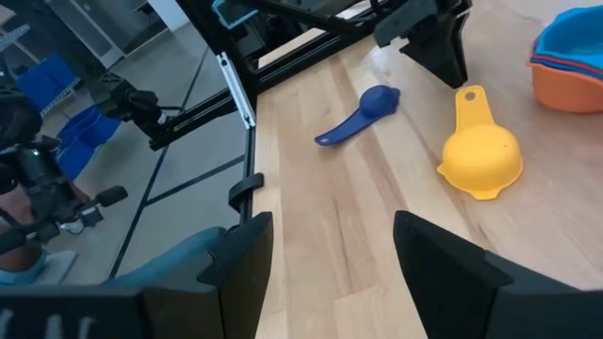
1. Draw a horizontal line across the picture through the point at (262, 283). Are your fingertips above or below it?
Above.
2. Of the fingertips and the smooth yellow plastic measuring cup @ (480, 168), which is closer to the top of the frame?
The smooth yellow plastic measuring cup @ (480, 168).
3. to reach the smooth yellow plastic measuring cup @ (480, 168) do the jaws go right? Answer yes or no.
Yes.
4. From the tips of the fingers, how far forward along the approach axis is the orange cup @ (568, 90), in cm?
16.7 centimetres.
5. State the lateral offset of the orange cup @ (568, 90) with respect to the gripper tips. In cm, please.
Right: 21.3 centimetres.
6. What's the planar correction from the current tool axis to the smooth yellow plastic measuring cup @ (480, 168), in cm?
Right: 13.2 centimetres, down: 2.7 centimetres.
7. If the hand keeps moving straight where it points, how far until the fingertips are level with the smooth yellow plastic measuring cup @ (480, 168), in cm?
13.2 centimetres.
